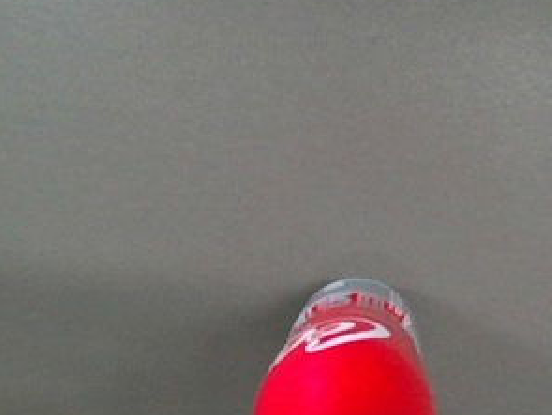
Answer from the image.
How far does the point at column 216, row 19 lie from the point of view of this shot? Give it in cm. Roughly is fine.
32 cm
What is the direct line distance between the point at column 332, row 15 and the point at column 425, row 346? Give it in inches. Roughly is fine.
6 in
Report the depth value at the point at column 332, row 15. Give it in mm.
311 mm
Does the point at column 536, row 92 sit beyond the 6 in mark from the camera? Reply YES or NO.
YES
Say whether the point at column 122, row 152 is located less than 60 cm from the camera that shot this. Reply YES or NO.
YES
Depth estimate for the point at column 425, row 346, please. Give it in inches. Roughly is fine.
12 in
